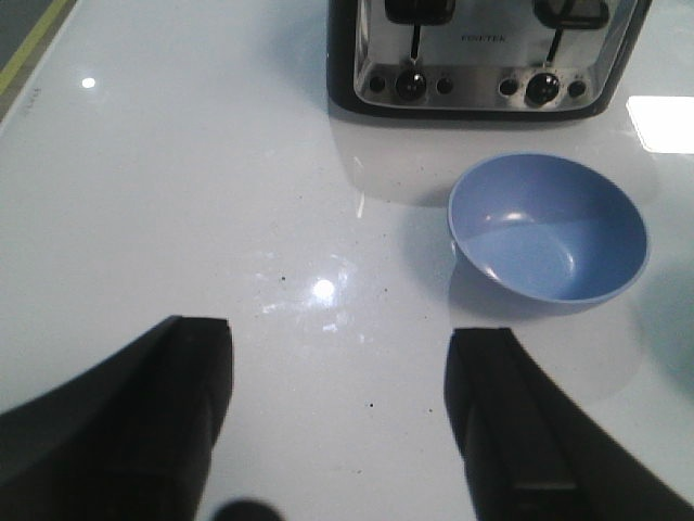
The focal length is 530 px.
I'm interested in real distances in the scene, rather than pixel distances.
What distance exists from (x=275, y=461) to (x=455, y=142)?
1.037ft

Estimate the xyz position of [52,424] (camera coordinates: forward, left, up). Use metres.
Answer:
(0.074, 0.041, -0.026)

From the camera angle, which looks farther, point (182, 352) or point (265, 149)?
point (265, 149)

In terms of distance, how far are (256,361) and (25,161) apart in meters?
0.30

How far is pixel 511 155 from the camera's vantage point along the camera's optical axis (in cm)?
40.7

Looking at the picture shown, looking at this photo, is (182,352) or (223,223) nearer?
(182,352)

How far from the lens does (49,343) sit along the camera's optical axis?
373 mm

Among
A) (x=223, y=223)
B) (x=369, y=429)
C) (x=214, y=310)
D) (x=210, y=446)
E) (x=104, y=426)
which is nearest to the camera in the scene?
(x=104, y=426)

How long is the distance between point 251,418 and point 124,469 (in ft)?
0.92

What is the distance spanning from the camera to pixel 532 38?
43.9 centimetres

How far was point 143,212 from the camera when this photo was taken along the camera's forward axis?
0.45 m

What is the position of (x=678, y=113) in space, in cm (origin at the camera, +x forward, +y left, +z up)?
(52.0, -32.0, 11.9)

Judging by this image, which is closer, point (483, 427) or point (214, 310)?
point (483, 427)

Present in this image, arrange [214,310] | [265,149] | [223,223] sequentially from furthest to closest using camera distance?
[265,149] → [223,223] → [214,310]

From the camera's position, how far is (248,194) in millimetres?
456

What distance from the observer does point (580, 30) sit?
43.0cm

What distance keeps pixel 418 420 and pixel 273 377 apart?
0.323 feet

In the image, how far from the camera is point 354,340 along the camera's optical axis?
373 mm

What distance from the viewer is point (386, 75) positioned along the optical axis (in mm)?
469

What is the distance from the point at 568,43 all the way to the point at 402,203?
7.40 inches

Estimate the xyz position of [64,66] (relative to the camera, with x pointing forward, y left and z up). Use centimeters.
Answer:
(56.7, 29.9, 17.9)

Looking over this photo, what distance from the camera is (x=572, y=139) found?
49.9 centimetres

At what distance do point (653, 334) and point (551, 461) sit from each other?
14.01 inches
